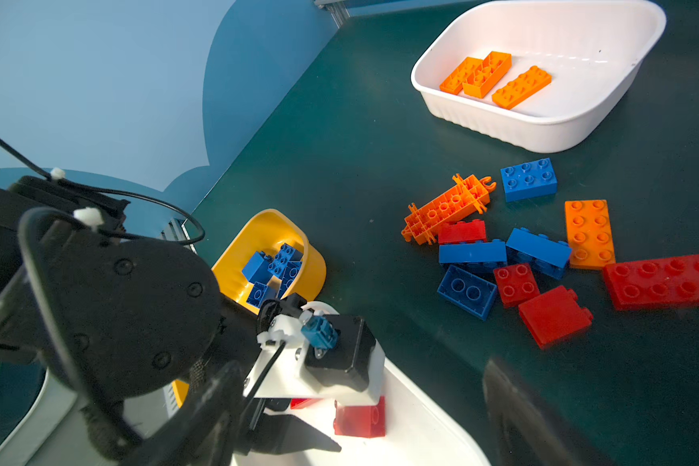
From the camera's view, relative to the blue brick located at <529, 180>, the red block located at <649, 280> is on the right.
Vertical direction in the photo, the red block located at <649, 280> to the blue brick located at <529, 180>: up.
